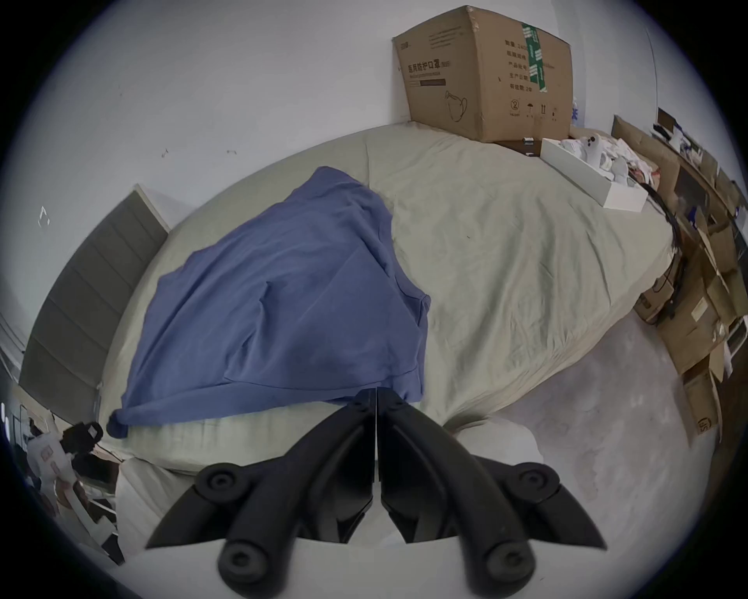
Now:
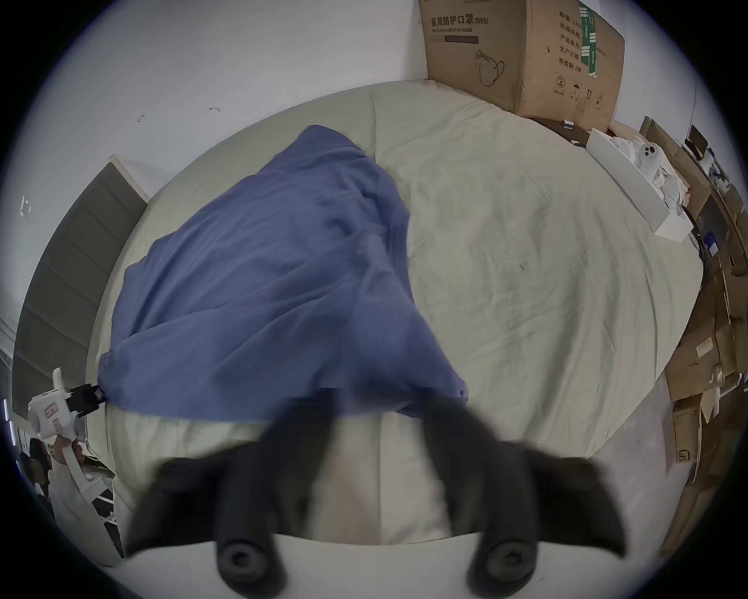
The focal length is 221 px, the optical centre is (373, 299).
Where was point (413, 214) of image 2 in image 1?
[395, 216]
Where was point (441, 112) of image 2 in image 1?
[419, 149]
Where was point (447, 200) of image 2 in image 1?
[417, 207]
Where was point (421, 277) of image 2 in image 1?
[400, 248]
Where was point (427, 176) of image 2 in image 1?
[405, 194]
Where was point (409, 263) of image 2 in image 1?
[393, 242]
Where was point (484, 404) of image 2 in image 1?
[446, 309]
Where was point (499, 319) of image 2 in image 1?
[452, 264]
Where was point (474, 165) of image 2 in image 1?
[439, 184]
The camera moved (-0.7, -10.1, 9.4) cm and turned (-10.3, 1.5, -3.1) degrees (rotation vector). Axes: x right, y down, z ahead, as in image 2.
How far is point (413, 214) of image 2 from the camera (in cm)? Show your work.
Match in image 1: (395, 216)
Lens distortion: small
With the camera's turn undone = (395, 216) rotated by (10.3, -1.5, 3.1) degrees = (397, 168)
Shift in y = 168 - 214 = -46 px
Pixels from centre = 168 - 299 = -131 px
Depth = (focal length * move down - pixels from centre * move ahead) / shift = (221 * (-10.1) - (-131) * 9.4) / (-46) = (-2232.1 - (-1231.4)) / (-46) = -1000.7 / (-46) = 21.8 cm
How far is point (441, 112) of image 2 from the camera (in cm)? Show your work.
Match in image 1: (419, 149)
Lens distortion: too large to triangulate
Depth by eye: about 36.8 cm
